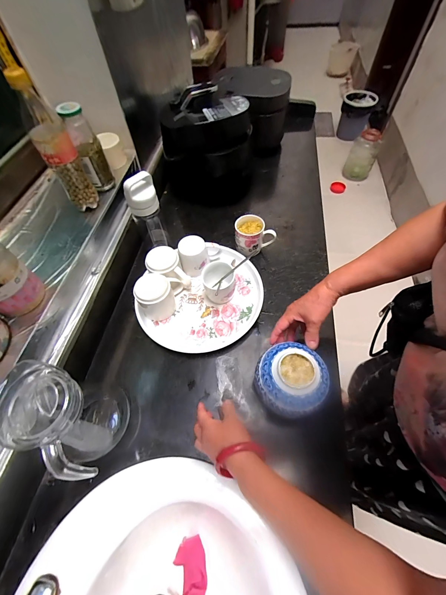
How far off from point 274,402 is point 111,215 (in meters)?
0.562

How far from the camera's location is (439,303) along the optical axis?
0.857 ft

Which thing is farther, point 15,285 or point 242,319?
point 242,319

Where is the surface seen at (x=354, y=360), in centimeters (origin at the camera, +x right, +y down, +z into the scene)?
(55.9, 26.5, 105.9)

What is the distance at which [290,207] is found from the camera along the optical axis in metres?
0.817

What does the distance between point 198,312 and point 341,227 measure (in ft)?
5.402

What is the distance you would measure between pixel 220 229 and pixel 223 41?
2066 millimetres

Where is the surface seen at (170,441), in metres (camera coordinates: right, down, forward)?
(-0.099, 0.271, 0.471)

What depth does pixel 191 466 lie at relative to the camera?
44.7 centimetres

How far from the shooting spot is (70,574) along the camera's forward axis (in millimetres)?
371

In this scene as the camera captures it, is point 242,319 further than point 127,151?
No

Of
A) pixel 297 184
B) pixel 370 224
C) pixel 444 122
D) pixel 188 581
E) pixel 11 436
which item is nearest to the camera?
pixel 11 436

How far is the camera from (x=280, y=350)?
1.445ft

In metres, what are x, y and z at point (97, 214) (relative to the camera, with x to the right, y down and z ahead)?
(-0.289, -0.191, 0.574)

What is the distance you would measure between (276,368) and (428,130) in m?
1.538

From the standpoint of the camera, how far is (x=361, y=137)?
1685 millimetres

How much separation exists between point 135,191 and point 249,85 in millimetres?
735

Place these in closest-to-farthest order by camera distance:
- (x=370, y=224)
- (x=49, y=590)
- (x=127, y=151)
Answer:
(x=49, y=590), (x=127, y=151), (x=370, y=224)

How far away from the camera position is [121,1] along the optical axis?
49.4 cm

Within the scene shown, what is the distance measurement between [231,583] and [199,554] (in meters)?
0.067

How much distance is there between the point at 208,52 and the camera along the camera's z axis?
1718 mm

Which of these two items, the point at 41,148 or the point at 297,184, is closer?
the point at 41,148

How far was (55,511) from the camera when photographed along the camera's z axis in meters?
0.421
